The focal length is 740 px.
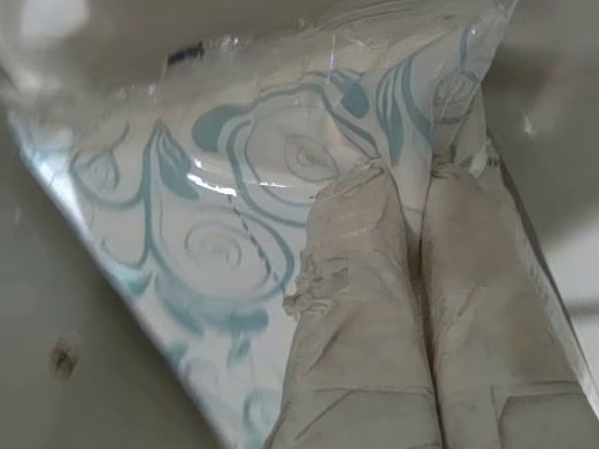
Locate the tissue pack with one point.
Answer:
(250, 170)

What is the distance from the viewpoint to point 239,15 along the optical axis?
177mm

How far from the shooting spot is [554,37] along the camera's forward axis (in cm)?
16.0

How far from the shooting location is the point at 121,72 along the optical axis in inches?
7.41

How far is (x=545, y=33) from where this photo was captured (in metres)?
0.161

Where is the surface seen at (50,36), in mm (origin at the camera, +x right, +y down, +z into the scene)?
(-60, -46, 184)

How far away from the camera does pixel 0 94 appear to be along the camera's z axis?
177 millimetres

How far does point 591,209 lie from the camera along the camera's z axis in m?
0.181

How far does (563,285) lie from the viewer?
0.644 feet

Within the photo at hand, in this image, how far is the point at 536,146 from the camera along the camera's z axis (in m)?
0.176
